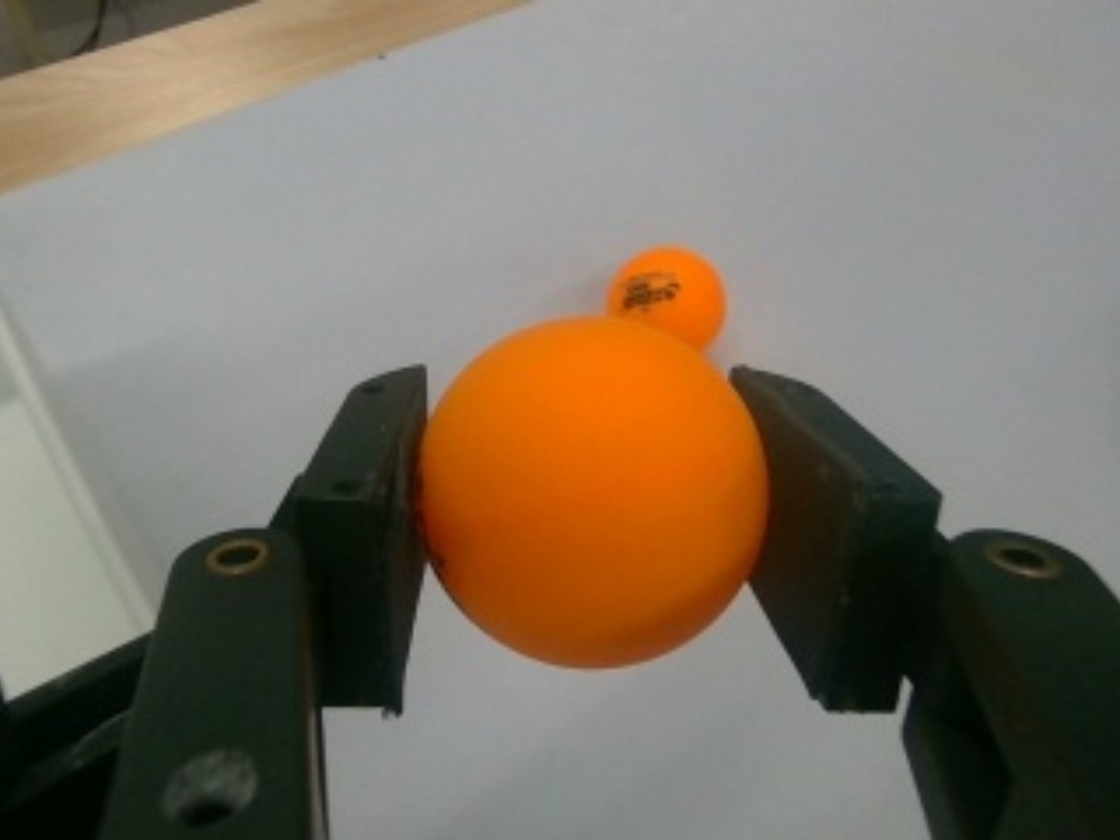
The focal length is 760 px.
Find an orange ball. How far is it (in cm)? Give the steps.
Pixel: (666, 292)
Edges: (620, 270), (724, 310)
Apparent span = √((724 - 620)² + (310 - 270)²) = 111 px
Real span ≈ 3.6 cm
Distance from the camera = focal length × real span / apparent span = 760 × 3.6 / 111 = 24.6 cm
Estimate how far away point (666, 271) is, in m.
0.245
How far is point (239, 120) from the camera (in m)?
0.325
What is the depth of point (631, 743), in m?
0.204
